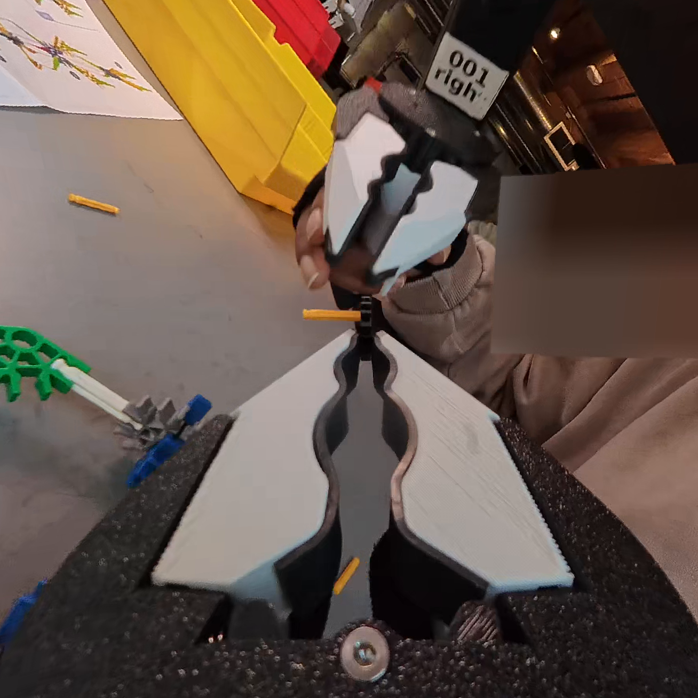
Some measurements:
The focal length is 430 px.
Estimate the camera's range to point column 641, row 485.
The depth is 28.5 cm.
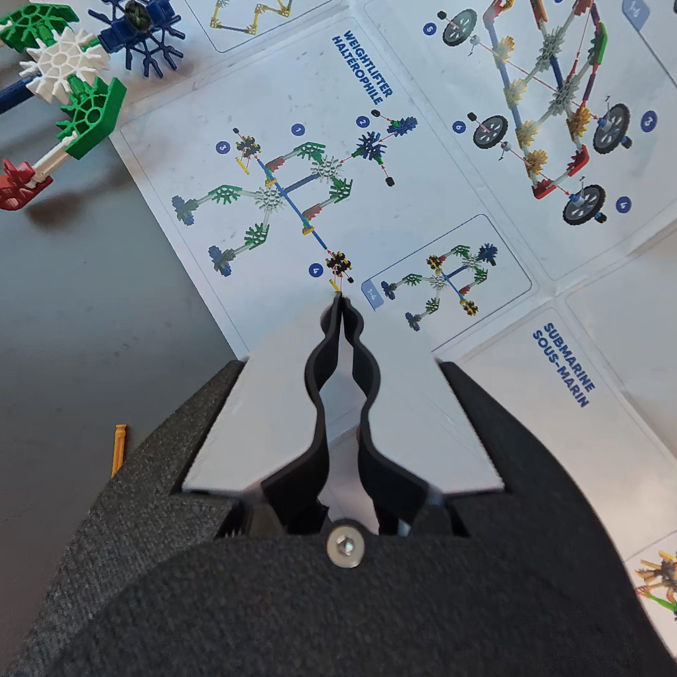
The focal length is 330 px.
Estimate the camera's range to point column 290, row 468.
The depth is 6.8 cm.
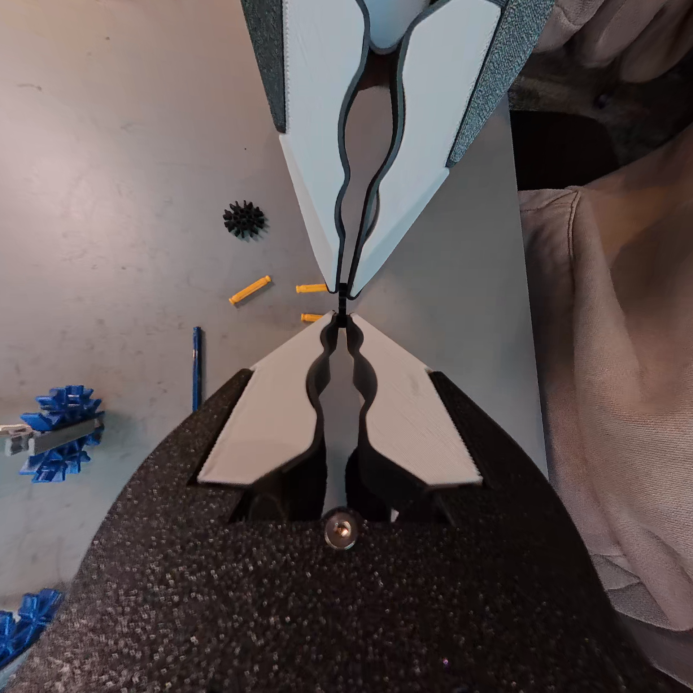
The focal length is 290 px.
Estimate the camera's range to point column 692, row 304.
The depth is 12.6 cm.
